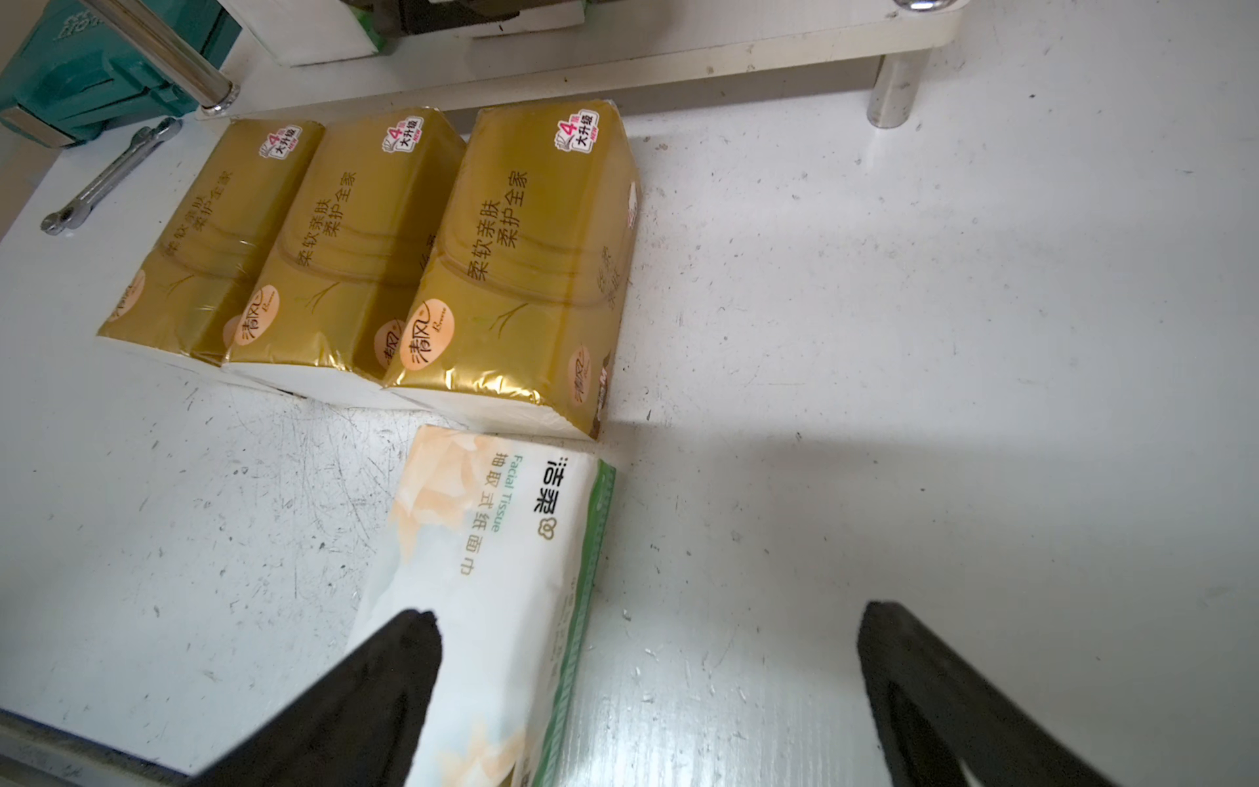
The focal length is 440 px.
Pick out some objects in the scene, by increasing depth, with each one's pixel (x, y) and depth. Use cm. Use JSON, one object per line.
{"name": "white tissue pack", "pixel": [499, 538], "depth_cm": 18.1}
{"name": "gold tissue pack", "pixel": [512, 326], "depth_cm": 19.4}
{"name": "gold tissue pack", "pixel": [326, 309], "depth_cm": 21.9}
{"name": "gold tissue pack", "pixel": [183, 306], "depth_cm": 24.3}

